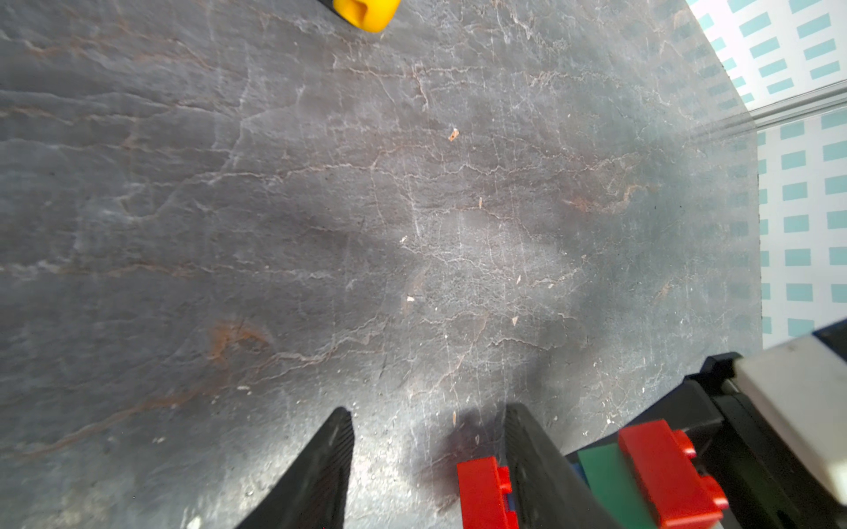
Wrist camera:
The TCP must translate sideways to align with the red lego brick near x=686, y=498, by 0.094 metres right.
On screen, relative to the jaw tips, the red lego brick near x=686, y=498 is lower.
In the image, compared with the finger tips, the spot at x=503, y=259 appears higher.
